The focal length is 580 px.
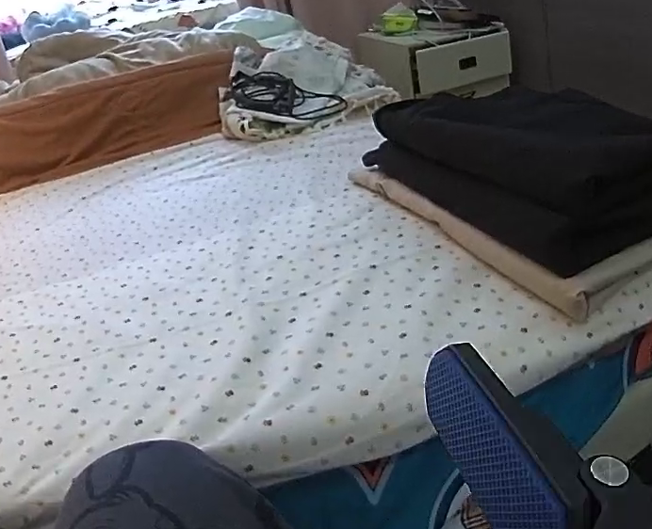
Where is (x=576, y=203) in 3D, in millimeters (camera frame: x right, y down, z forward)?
(204, -42, 457)

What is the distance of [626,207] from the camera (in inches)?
18.56

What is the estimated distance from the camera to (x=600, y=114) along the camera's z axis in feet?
1.853

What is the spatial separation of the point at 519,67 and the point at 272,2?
938 millimetres

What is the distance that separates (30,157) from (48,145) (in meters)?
0.055

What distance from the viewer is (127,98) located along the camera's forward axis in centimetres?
139.9

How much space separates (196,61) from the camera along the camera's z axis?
1472 millimetres

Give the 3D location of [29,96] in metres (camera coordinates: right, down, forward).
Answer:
(-0.729, -0.413, 1.327)

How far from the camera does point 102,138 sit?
53.26 inches

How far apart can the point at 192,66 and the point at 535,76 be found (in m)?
1.168

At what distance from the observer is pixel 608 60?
1.599 m

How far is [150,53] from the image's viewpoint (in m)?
1.456

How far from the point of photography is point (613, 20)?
151.6 centimetres

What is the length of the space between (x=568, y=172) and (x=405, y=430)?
0.799 ft

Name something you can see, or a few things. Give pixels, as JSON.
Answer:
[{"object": "bed", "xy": [189, 298]}, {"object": "black cable", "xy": [285, 102]}]
